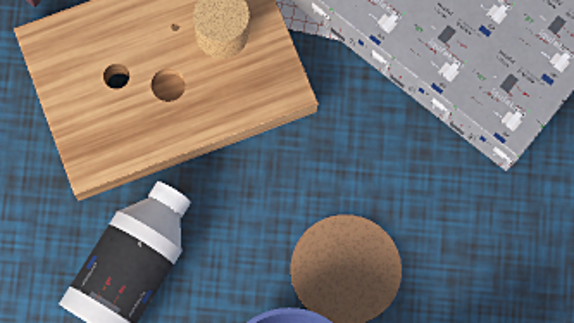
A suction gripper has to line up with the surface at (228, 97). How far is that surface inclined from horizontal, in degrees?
0°
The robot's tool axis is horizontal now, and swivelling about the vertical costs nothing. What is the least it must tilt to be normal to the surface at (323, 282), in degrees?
90°
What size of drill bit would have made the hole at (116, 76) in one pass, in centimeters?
2.0 centimeters
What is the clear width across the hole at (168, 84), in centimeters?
2.7 centimeters
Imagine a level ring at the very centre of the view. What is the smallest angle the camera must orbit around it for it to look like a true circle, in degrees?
13°
